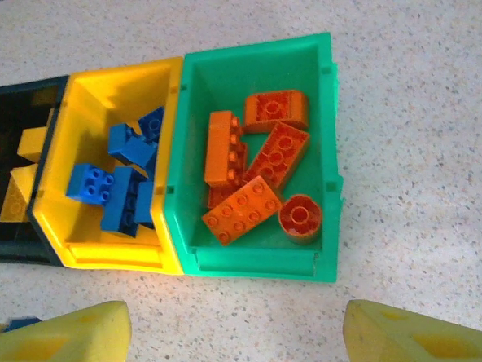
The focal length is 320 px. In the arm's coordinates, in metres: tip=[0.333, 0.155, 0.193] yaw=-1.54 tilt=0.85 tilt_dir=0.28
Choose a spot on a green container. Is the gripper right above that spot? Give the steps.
Green container: at (220, 77)
Where the gripper would land: (298, 317)
Offset right in the image ≈ -0.046 m
Offset up in the image ≈ 0.199 m
Image right, in the arm's axes = (cos(yaw), sin(yaw)) = (cos(-1.54), sin(-1.54)) = (0.031, -1.000)
Image up, in the arm's axes = (-sin(yaw), cos(yaw)) = (1.000, 0.031)
Move = offset right · image right + offset up · image up = -0.046 · (0.031, -1.000) + 0.199 · (1.000, 0.031) = (0.198, 0.052) m
New position = tip + move = (0.333, 0.155) + (0.198, 0.052) = (0.531, 0.207) m
Distance to move = √(0.198² + 0.052²) = 0.205 m
Lined up (within 0.02 m)? 0.205 ≥ 0.02, so no
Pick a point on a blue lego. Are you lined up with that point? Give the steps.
Blue lego: at (89, 183)
Where the gripper would land: (298, 317)
Offset right in the image ≈ -0.170 m
Offset up in the image ≈ 0.114 m
Image right, in the arm's axes = (cos(yaw), sin(yaw)) = (cos(-1.54), sin(-1.54)) = (0.031, -1.000)
Image up, in the arm's axes = (-sin(yaw), cos(yaw)) = (1.000, 0.031)
Move = offset right · image right + offset up · image up = -0.170 · (0.031, -1.000) + 0.114 · (1.000, 0.031) = (0.109, 0.174) m
New position = tip + move = (0.333, 0.155) + (0.109, 0.174) = (0.442, 0.329) m
Distance to move = √(0.109² + 0.174²) = 0.205 m
Lined up (within 0.02 m)? 0.205 ≥ 0.02, so no
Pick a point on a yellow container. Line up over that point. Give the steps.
Yellow container: at (104, 98)
Where the gripper would land: (298, 317)
Offset right in the image ≈ -0.172 m
Offset up in the image ≈ 0.209 m
Image right, in the arm's axes = (cos(yaw), sin(yaw)) = (cos(-1.54), sin(-1.54)) = (0.031, -1.000)
Image up, in the arm's axes = (-sin(yaw), cos(yaw)) = (1.000, 0.031)
Move = offset right · image right + offset up · image up = -0.172 · (0.031, -1.000) + 0.209 · (1.000, 0.031) = (0.204, 0.178) m
New position = tip + move = (0.333, 0.155) + (0.204, 0.178) = (0.537, 0.333) m
Distance to move = √(0.204² + 0.178²) = 0.271 m
Lined up already (within 0.02 m)? 0.271 ≥ 0.02, so no
